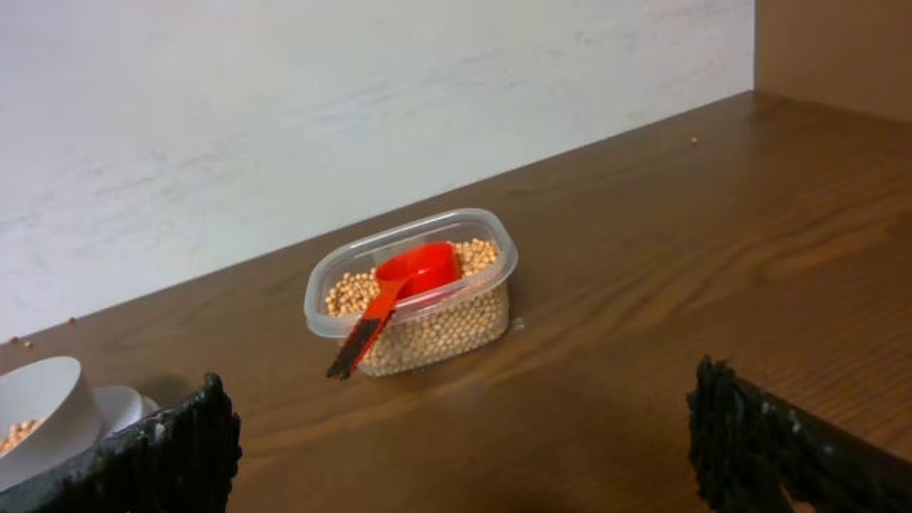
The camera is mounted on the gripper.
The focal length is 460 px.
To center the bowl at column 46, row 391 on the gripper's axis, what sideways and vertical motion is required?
304 mm to the left and 164 mm down

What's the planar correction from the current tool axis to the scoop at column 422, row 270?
22 mm to the left and 78 mm down

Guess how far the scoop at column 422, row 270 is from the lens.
333 mm

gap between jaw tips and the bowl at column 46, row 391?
397 mm

